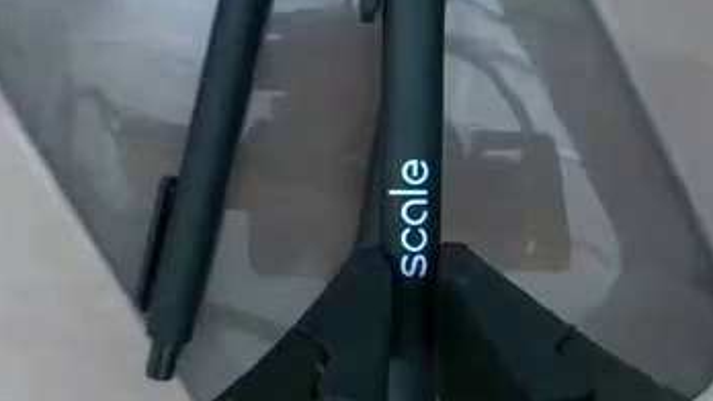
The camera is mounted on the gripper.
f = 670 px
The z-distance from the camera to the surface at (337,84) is 0.14 m.
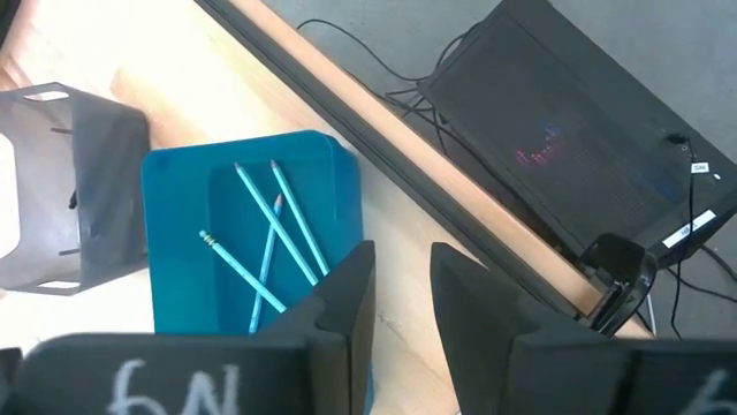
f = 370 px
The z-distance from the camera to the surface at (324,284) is 0.08 m.
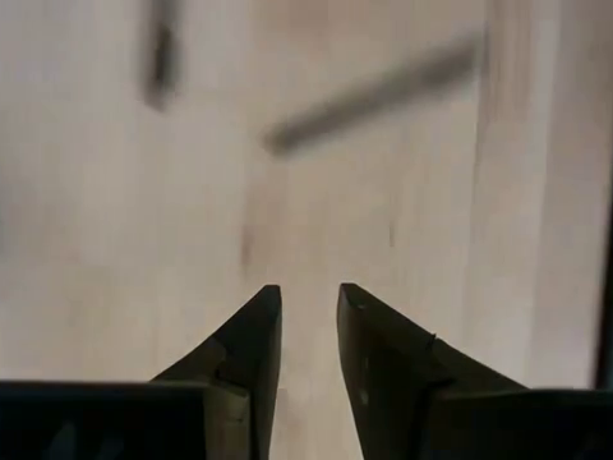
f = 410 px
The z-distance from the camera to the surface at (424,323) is 0.27 m.
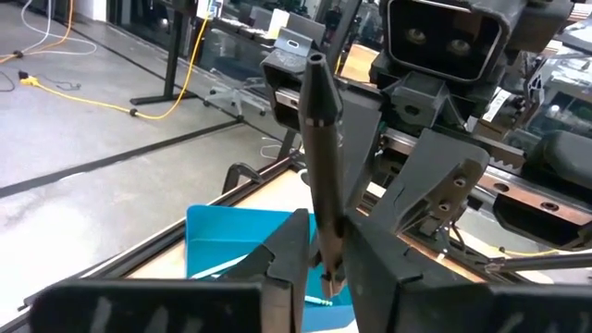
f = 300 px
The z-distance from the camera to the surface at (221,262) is 0.46 m.
